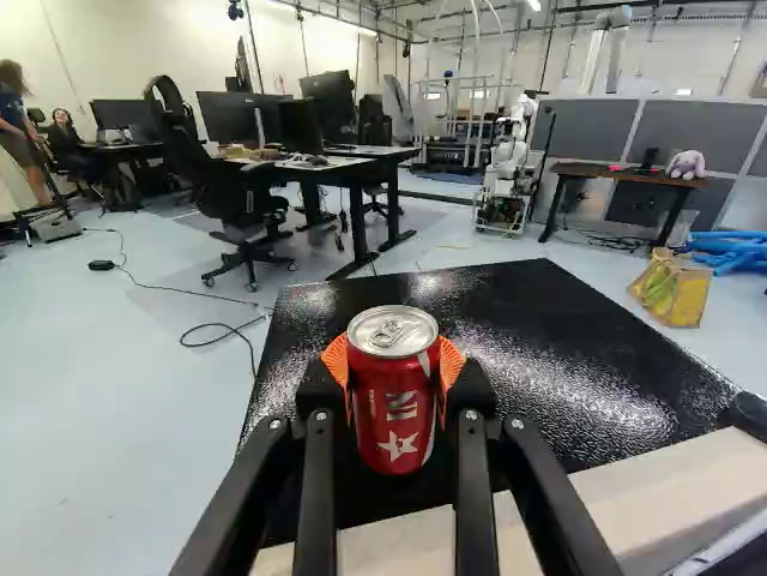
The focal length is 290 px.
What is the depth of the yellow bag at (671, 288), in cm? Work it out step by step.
True span ≈ 36.4 cm
Edges: (657, 320), (684, 263)
Span in the image = sqrt((684 - 657)^2 + (320 - 263)^2) = 63 px
Depth = focal length * true span / span in the image = 290 * 36.4 / 63 = 167.6 cm
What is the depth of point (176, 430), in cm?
111.4
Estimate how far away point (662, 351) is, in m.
0.319
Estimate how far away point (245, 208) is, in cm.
168.4
